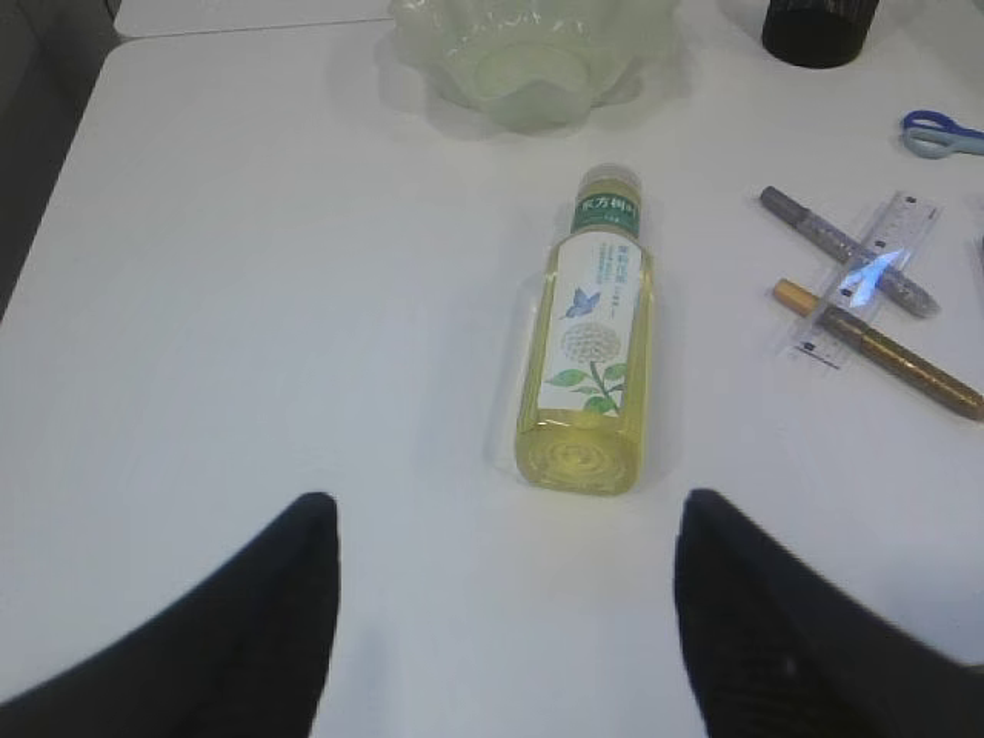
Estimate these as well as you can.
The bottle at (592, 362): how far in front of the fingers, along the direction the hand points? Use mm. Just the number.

232

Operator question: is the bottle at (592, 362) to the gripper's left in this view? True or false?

false

